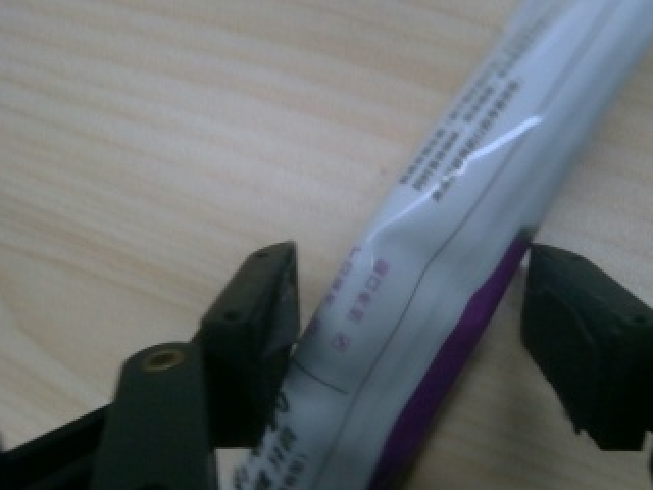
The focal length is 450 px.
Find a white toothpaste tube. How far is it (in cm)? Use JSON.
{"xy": [403, 315], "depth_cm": 9.9}
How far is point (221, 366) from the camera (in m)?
0.068
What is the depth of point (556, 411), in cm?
11.0
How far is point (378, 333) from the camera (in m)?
0.098
